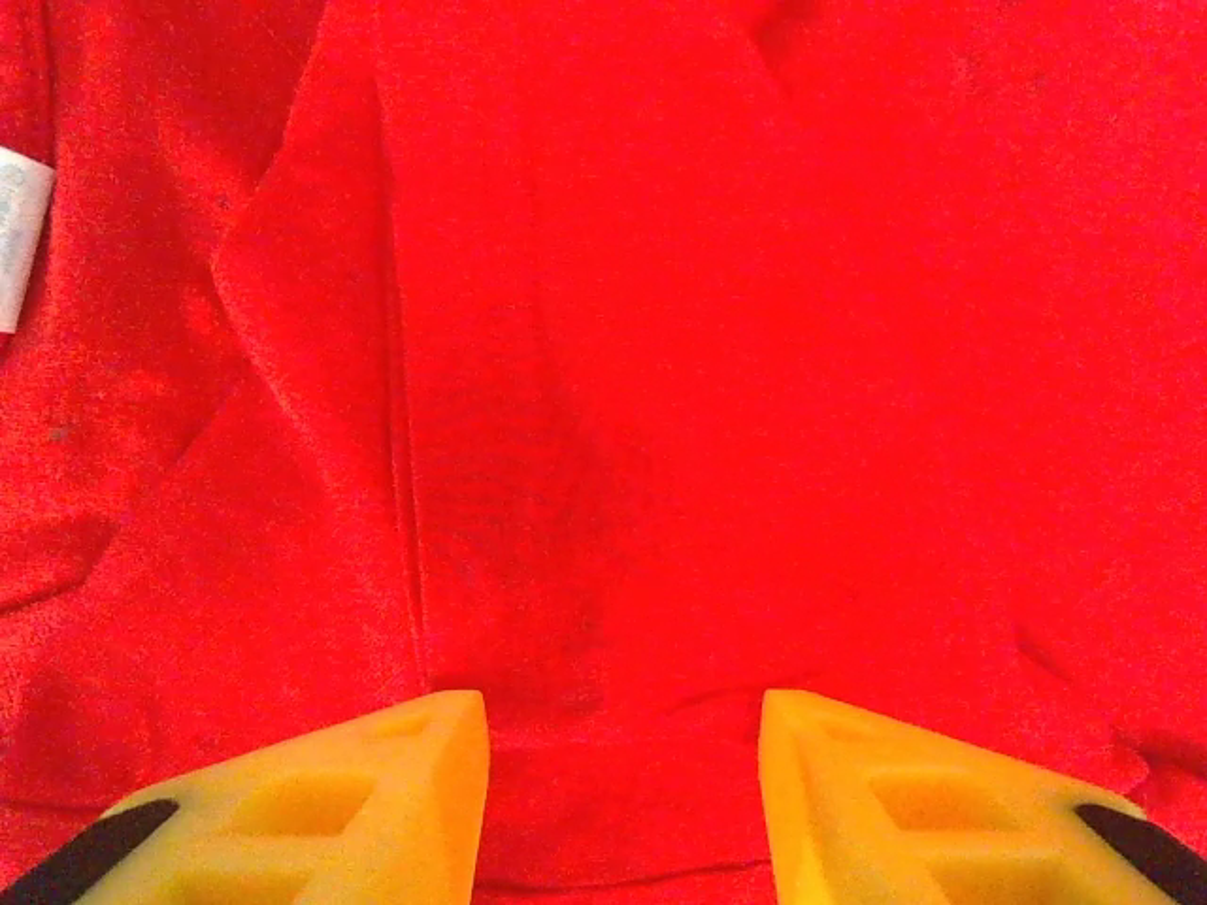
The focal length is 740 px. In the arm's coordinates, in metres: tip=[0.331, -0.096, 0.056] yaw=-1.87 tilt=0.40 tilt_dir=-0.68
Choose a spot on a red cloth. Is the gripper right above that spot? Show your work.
Red cloth: pixel (617, 366)
Going straight down, the gripper lands at: (598, 660)
Offset right in the image ≈ 0.004 m
Offset up in the image ≈ 0.046 m
Image right, in the arm's axes = (cos(yaw), sin(yaw)) = (cos(-1.87), sin(-1.87)) = (-0.295, -0.956)
Image up, in the arm's axes = (-sin(yaw), cos(yaw)) = (0.956, -0.295)
Move = offset right * image right + offset up * image up = 0.004 * (-0.295, -0.956) + 0.046 * (0.956, -0.295) = (0.043, -0.017) m
Target = tip + move = (0.331, -0.096) + (0.043, -0.017) = (0.374, -0.113) m
Length of the move = sqrt(0.043^2 + (-0.017)^2) = 0.046 m
Lined up (within 0.02 m)? 0.046 >= 0.02, so no
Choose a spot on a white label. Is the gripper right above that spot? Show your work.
White label: pixel (23, 221)
Going straight down, the gripper lands at: (598, 660)
Offset right in the image ≈ -0.083 m
Offset up in the image ≈ 0.068 m
Image right, in the arm's axes = (cos(yaw), sin(yaw)) = (cos(-1.87), sin(-1.87)) = (-0.295, -0.956)
Image up, in the arm's axes = (-sin(yaw), cos(yaw)) = (0.956, -0.295)
Move = offset right * image right + offset up * image up = -0.083 * (-0.295, -0.956) + 0.068 * (0.956, -0.295) = (0.089, 0.059) m
Target = tip + move = (0.331, -0.096) + (0.089, 0.059) = (0.420, -0.037) m
Length of the move = sqrt(0.089^2 + 0.059^2) = 0.107 m
Lined up (within 0.02 m)? 0.107 >= 0.02, so no
